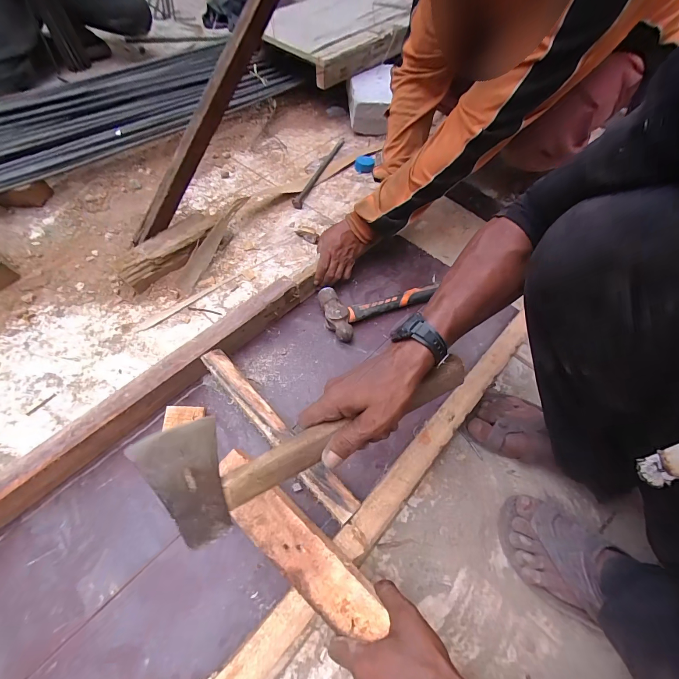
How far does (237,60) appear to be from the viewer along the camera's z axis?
0.582m

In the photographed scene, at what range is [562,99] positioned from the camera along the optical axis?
516 mm

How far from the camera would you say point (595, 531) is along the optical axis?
1.619 feet

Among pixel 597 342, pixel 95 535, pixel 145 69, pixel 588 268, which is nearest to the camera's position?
pixel 588 268

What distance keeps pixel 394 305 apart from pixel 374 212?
0.589 ft

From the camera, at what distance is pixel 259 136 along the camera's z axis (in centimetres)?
100.5

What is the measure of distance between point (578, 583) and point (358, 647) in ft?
0.953

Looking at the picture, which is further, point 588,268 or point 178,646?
point 178,646

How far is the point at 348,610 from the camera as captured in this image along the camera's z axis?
0.350 meters

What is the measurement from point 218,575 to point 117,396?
0.296 metres

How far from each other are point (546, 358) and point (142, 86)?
1.296 metres

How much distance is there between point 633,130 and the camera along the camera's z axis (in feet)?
0.764

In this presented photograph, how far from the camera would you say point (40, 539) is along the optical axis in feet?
1.460

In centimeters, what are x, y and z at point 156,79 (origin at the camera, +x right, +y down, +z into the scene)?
(-57.1, -81.1, 102.5)

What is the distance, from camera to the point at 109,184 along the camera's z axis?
2.846 ft

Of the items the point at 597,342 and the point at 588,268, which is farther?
the point at 597,342

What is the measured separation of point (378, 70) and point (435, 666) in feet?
4.383

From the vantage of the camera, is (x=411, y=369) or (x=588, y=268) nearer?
(x=588, y=268)

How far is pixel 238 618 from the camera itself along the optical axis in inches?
16.17

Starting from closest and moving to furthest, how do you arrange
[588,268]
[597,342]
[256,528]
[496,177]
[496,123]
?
[588,268] < [597,342] < [256,528] < [496,123] < [496,177]

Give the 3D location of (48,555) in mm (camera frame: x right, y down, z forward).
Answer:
(-385, 286, 435)

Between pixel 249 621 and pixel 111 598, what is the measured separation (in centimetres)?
17.6

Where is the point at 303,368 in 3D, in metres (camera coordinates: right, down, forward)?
(-0.065, 0.052, 0.594)
